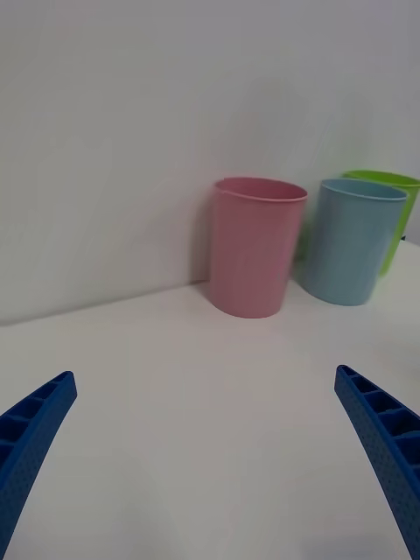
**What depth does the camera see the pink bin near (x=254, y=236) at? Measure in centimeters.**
The pink bin near (x=254, y=236) sits about 55.4 centimeters away.

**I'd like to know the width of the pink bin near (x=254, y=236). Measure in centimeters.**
14.2 centimeters wide.

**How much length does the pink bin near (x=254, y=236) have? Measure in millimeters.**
Somewhere around 265 millimeters.

